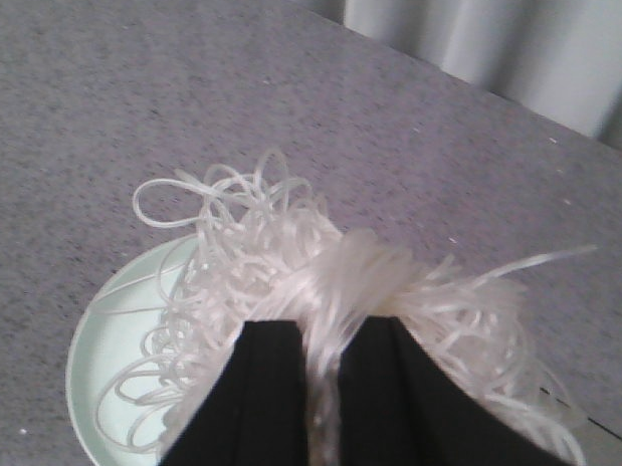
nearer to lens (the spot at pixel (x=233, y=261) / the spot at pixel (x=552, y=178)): the spot at pixel (x=233, y=261)
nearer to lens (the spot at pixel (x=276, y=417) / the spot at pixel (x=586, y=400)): the spot at pixel (x=276, y=417)
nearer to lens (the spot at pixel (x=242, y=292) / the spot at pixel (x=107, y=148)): the spot at pixel (x=242, y=292)
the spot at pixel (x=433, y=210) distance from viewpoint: 43.1 centimeters
